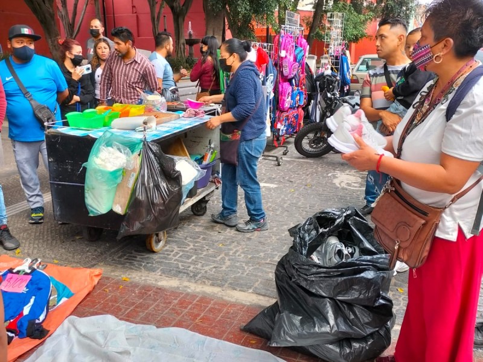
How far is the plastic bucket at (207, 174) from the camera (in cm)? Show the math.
Endpoints: (214, 161), (197, 189)
Real size ≈ 37.3 cm
Apparent size = √((214 − 197)² + (189 − 161)²) = 33 px
Focal length ≈ 420 px
Distance from the camera = focal length × real size ÷ apparent size = 420 × 37.3 ÷ 33 = 474.7 cm
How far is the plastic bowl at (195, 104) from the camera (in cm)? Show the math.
Endpoints: (185, 101), (203, 105)
Real size ≈ 21.0 cm
Apparent size = √((203 − 185)² + (105 − 101)²) = 18 px
Distance from the camera = focal length × real size ÷ apparent size = 420 × 21.0 ÷ 18 = 490.0 cm
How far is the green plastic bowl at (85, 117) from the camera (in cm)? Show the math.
Endpoints: (66, 118), (105, 118)
Real size ≈ 36.2 cm
Apparent size = 105 − 66 = 39 px
Distance from the camera = focal length × real size ÷ apparent size = 420 × 36.2 ÷ 39 = 389.8 cm
